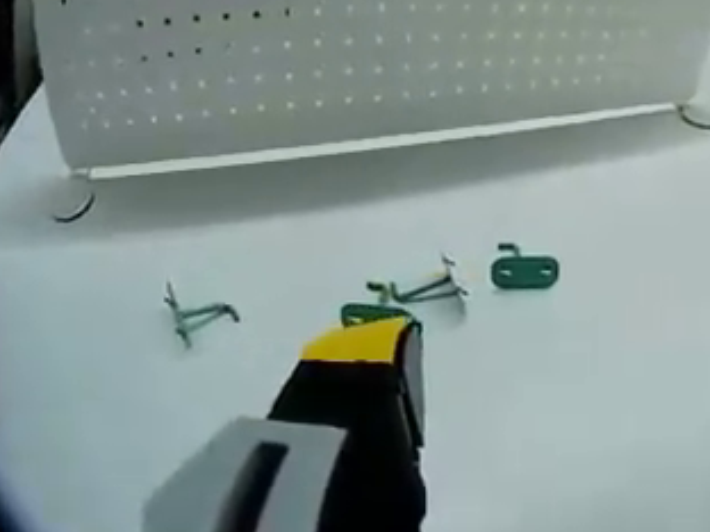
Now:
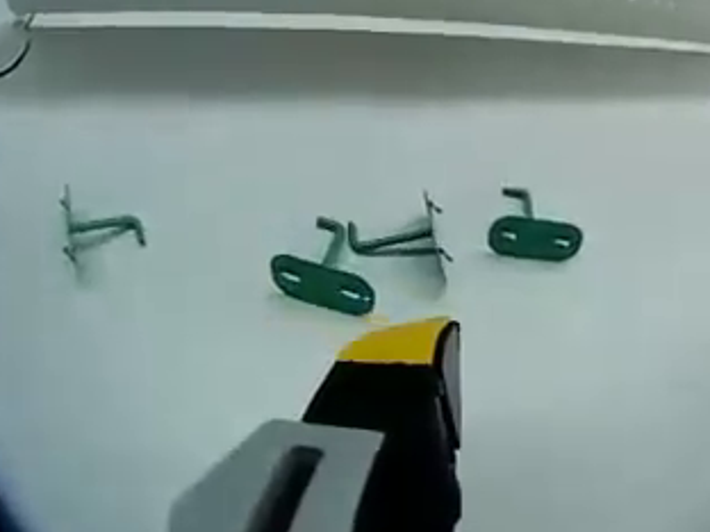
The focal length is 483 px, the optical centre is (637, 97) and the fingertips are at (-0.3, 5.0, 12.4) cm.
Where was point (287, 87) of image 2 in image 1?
[321, 196]
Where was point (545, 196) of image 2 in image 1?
[531, 245]
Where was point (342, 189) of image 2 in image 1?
[378, 259]
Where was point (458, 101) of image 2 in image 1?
[453, 188]
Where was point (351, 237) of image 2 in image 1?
[393, 292]
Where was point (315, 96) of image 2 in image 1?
[344, 200]
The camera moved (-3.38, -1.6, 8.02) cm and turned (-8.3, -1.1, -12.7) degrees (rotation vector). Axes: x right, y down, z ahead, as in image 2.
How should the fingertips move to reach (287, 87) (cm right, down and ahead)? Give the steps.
Same point in image 1: (321, 196)
Lens distortion: too large to triangulate
Depth: about 22.4 cm
Right of the camera: about -20.1 cm
Down from the camera: about -0.6 cm
From the fingertips = (right, down, depth) - fingertips = (-20.1, -0.6, 22.4) - (-0.3, 5.0, 12.4) = (-19.8, -5.6, 10.0) cm
Is that point where the fingertips would close? no
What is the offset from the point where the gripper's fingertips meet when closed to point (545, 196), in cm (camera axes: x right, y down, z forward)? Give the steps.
Same point in image 1: (531, 245)
Lens distortion: too large to triangulate
Depth: about 25.8 cm
Right of the camera = (x - centre x) * depth / focal length = (545 - 637) * 25.8 / 483 = -4.9 cm
Down from the camera = (y - centre y) * depth / focal length = (196 - 97) * 25.8 / 483 = 5.3 cm
From the fingertips = (right, down, depth) - fingertips = (-4.9, 5.3, 25.8) - (-0.3, 5.0, 12.4) = (-4.6, 0.3, 13.4) cm
Is that point where the fingertips would close? no
